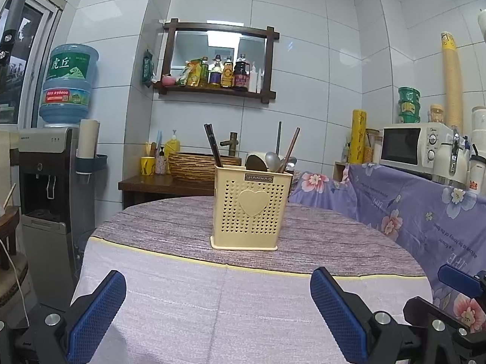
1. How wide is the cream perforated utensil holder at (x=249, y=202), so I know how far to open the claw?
13 cm.
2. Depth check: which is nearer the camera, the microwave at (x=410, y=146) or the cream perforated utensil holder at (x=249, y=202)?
The cream perforated utensil holder.
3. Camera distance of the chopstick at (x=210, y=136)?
40 cm.
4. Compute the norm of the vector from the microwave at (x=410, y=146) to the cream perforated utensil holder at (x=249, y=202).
101 cm.
